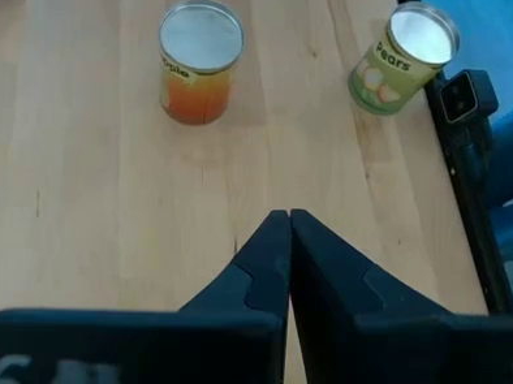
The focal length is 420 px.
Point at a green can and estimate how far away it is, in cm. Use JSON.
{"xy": [402, 60], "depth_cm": 36.8}
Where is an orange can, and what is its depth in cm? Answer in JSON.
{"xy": [199, 31], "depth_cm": 33.3}
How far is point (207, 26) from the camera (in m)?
0.337
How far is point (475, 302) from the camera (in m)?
0.389
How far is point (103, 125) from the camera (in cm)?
39.1
